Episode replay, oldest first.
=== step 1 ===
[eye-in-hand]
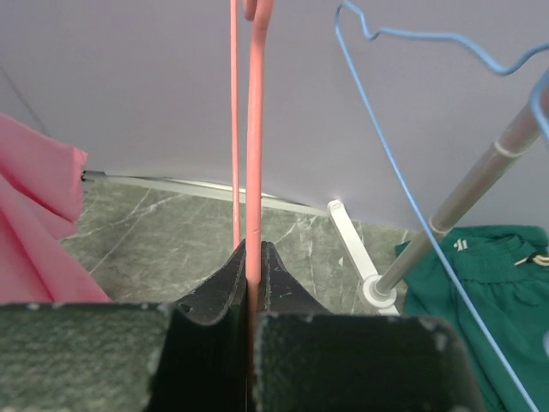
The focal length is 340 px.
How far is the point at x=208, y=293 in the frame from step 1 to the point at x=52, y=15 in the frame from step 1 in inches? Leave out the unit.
20.2
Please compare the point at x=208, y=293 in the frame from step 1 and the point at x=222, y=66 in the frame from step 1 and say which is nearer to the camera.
point at x=208, y=293 in the frame from step 1
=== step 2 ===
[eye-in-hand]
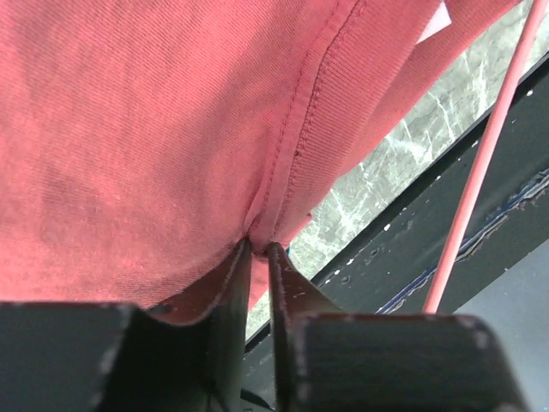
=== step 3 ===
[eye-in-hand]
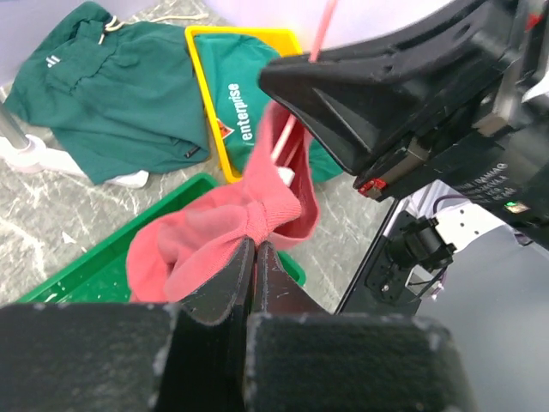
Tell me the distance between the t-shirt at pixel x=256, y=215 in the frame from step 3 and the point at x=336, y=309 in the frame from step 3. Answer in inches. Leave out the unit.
18.7
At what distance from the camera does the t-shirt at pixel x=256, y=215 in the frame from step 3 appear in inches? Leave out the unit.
6.4
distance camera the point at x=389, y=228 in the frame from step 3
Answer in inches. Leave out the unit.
26.9
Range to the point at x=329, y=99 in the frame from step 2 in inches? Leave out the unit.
4.6
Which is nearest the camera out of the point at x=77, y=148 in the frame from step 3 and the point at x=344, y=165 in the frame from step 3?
point at x=344, y=165 in the frame from step 3
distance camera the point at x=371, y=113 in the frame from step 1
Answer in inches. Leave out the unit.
18.9
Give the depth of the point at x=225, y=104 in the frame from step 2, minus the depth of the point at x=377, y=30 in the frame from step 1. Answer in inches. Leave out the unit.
-10.2
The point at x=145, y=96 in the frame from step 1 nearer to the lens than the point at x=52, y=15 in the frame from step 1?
no
